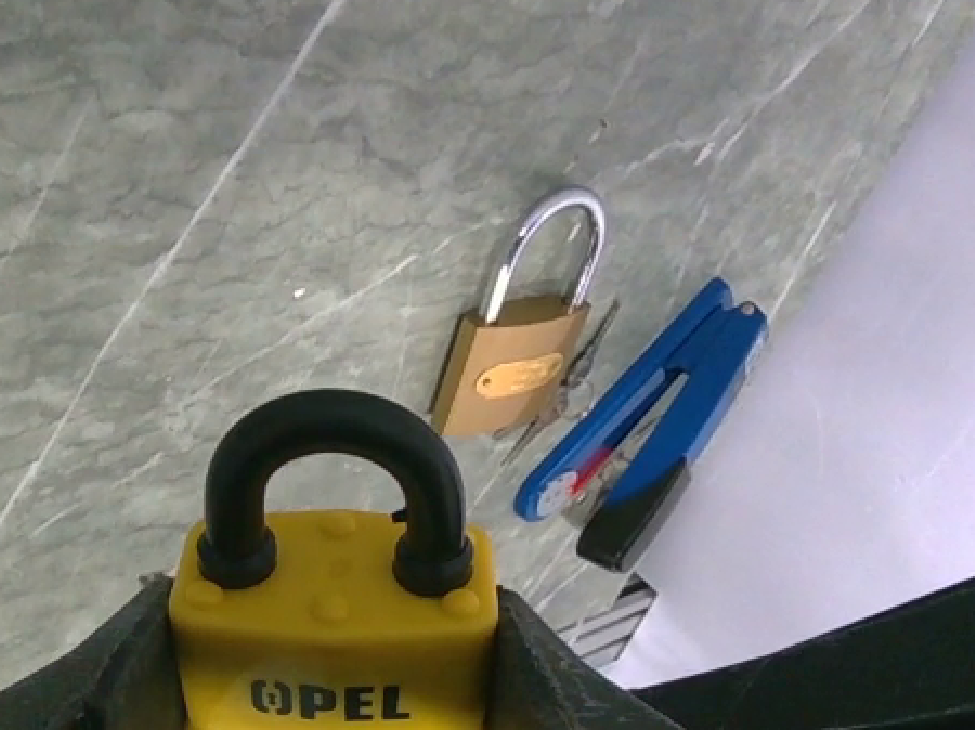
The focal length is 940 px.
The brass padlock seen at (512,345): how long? 10.1 centimeters
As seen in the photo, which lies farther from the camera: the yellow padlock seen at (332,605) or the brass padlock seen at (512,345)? the brass padlock
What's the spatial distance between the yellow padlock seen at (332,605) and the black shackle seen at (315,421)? 2.6 centimeters
